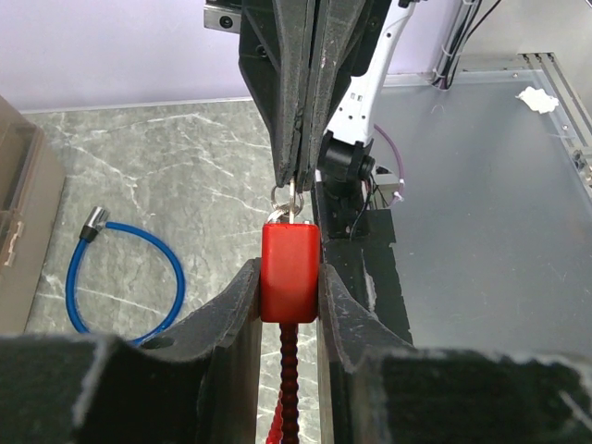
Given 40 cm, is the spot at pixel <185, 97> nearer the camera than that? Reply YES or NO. NO
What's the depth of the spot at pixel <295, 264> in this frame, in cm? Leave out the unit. 12.2
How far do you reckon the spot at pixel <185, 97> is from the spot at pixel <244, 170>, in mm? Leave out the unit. 267
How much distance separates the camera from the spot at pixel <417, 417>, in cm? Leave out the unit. 3.0
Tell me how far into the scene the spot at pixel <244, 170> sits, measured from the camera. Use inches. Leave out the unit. 29.6
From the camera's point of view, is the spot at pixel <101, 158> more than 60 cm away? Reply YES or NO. YES
